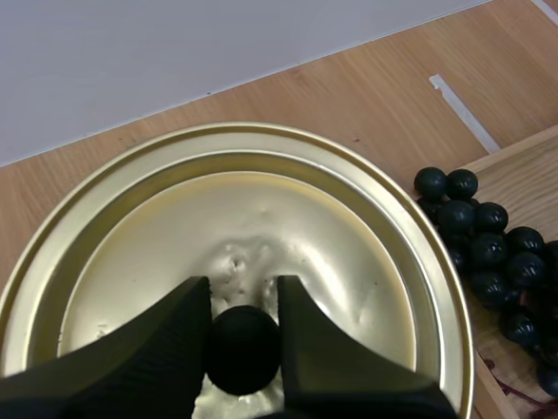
Prompt: Find the distance between the surface at (461,264) and the camera. A rough figure will do.
Response: 9 inches.

Prompt: Which is nearest the camera out of the surface at (171,252) and the surface at (488,125)?
Response: The surface at (171,252).

Prompt: Find the depth of the surface at (169,244). A rough figure will do.
Response: 6 inches.

